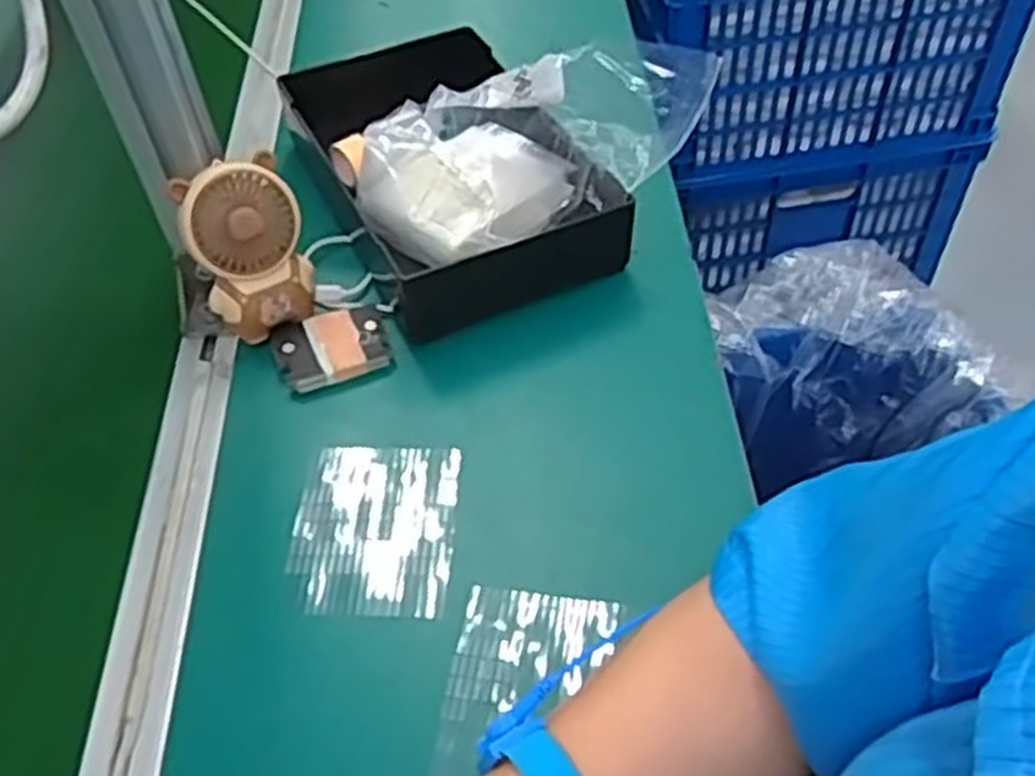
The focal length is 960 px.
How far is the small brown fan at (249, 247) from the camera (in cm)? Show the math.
Edge pixels: (216, 160), (280, 324)
Actual size ≈ 10.7 cm
Size in pixels = √((280 - 216)² + (324 - 160)²) = 176 px
Depth = focal length · actual size / size in pixels = 960 · 10.7 / 176 = 58.4 cm
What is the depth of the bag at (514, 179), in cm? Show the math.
Edge pixels: (355, 198), (717, 77)
Actual size ≈ 25.6 cm
Size in pixels = √((717 - 355)² + (198 - 77)²) = 382 px
Depth = focal length · actual size / size in pixels = 960 · 25.6 / 382 = 64.3 cm
